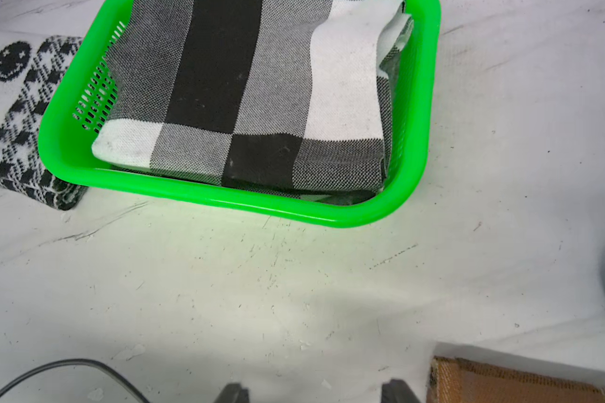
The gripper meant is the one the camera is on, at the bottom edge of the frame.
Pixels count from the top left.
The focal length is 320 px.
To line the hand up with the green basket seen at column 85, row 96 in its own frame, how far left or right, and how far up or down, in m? left 0.252 m; up 0.045 m
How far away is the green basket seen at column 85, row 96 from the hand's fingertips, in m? 0.398 m
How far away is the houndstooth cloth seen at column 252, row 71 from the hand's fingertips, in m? 0.317 m
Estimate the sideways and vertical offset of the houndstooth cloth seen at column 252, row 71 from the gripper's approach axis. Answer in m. left 0.065 m; up 0.069 m
